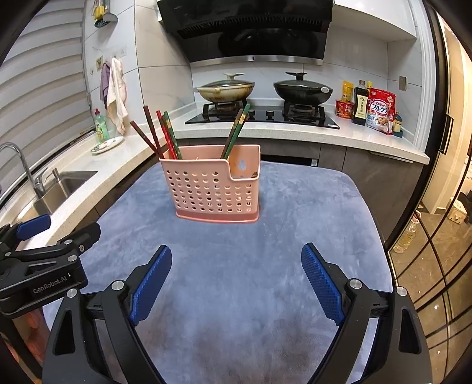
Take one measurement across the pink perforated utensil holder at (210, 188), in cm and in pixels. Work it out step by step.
True size ≈ 15.8 cm
Opposite edges: (210, 145), (211, 221)
Size in the image = √((211 - 210)² + (221 - 145)²) = 76 px
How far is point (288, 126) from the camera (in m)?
0.72
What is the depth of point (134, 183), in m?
0.53
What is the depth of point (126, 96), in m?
0.70
